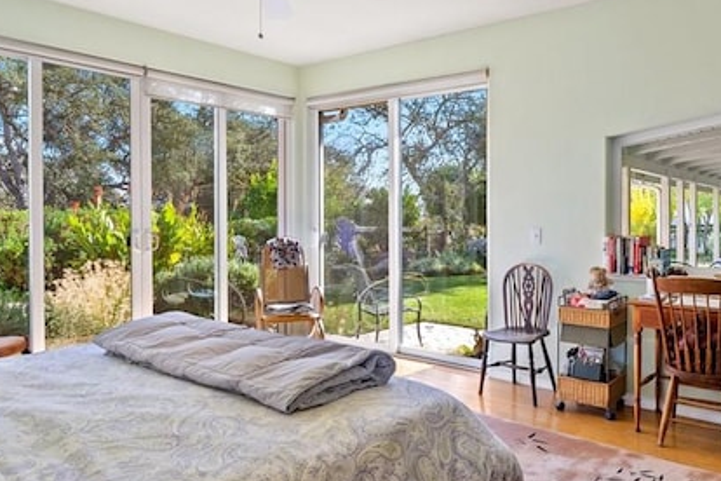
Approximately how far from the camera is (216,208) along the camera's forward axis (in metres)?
4.88

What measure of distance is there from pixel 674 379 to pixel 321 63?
12.6ft

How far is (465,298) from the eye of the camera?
4502mm

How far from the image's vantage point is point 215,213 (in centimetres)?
487

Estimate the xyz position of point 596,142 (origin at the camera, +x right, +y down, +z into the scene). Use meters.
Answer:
(1.52, -0.63, 3.59)

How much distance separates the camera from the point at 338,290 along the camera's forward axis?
5354mm

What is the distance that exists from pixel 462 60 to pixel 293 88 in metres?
1.77

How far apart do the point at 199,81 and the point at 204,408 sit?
357 cm

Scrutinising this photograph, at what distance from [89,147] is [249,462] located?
11.4ft

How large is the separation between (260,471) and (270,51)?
4.24m

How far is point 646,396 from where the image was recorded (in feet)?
11.2

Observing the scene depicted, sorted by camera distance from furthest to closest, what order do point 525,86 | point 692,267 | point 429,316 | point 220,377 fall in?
point 429,316, point 525,86, point 692,267, point 220,377

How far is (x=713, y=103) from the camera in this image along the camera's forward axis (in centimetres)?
312

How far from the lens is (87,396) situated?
180 centimetres

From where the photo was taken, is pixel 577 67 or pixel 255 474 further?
pixel 577 67

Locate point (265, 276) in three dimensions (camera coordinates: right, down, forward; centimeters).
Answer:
(-75, 29, 482)

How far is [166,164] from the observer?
4568 mm

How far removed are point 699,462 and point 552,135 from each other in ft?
7.05

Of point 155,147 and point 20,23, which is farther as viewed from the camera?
point 155,147

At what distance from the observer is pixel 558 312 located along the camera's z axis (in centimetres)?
363

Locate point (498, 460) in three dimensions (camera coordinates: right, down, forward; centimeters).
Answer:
(41, 65, 168)

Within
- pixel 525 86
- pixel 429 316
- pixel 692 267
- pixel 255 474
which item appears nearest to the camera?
pixel 255 474

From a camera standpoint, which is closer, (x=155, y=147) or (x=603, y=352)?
(x=603, y=352)
